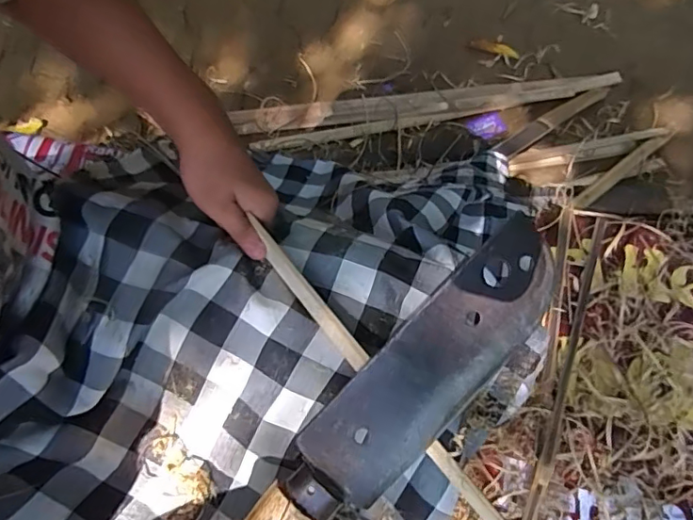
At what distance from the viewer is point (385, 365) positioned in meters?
0.343

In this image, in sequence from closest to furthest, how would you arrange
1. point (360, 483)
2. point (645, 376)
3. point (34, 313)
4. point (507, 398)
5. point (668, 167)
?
point (360, 483) < point (34, 313) < point (507, 398) < point (645, 376) < point (668, 167)

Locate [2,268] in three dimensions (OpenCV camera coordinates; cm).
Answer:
(-22.2, 0.6, 34.3)

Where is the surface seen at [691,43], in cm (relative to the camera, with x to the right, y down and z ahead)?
(84.1, -52.7, 129.7)

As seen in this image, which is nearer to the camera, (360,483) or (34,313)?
(360,483)

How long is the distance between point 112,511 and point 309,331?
20.3cm

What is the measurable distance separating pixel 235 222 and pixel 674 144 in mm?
1131

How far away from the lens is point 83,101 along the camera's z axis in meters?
1.269

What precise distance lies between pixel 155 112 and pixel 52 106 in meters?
1.026

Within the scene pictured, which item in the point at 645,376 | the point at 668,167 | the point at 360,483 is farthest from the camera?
the point at 668,167

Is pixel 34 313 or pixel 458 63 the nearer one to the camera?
pixel 34 313

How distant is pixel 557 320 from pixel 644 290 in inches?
4.74

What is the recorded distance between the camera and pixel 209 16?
1409mm

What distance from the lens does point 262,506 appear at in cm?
32.3

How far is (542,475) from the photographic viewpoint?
51.6 centimetres

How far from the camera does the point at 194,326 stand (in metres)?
0.425

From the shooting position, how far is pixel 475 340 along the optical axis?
354mm

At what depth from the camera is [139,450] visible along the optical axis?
0.437 meters

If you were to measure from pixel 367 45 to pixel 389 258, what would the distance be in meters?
1.051

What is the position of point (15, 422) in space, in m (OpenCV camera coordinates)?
(-0.241, 0.118, 0.387)

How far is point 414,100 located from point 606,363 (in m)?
0.838

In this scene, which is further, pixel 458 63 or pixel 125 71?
pixel 458 63

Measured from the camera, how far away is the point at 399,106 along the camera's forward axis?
124.4 cm
